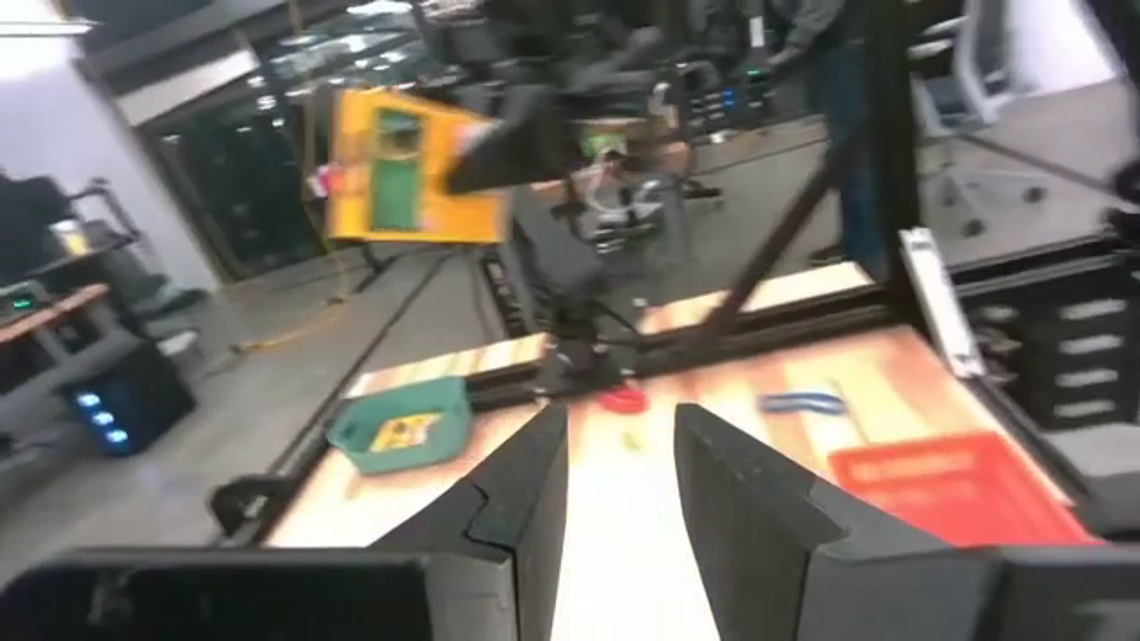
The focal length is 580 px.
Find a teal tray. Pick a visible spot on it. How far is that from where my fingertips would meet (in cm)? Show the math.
Where the fingertips would meet: at (627, 427), depth ~ 11.0 cm
Teal tray: at (433, 397), depth ~ 71.0 cm
Ahead = object depth - fingertip depth = 71.0 - 11.0 = 60.0 cm
Right of the fingertips ~ -18.2 cm
Down from the fingertips ~ 6.9 cm
Straight-line distance = sqrt(ahead**2 + right**2 + down**2) = sqrt(60.0**2 + (-18.2)**2 + 6.9**2) = 63.1 cm
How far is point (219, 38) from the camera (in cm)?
404.5
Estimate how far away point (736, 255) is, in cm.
273.1
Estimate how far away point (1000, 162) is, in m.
2.846
